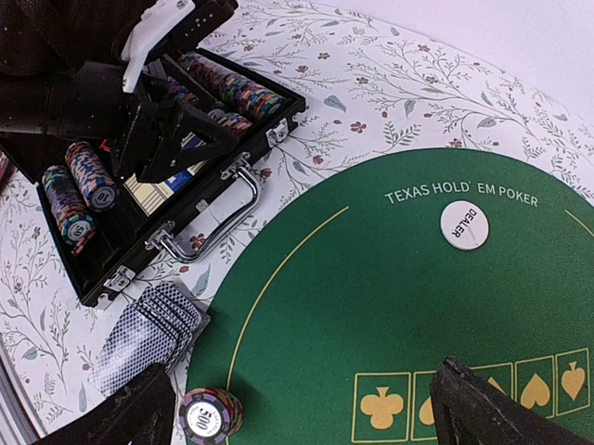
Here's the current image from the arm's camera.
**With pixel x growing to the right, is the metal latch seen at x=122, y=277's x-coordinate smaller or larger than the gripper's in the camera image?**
smaller

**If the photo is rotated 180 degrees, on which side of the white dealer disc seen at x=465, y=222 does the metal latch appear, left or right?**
right

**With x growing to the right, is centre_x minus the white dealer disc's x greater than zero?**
no

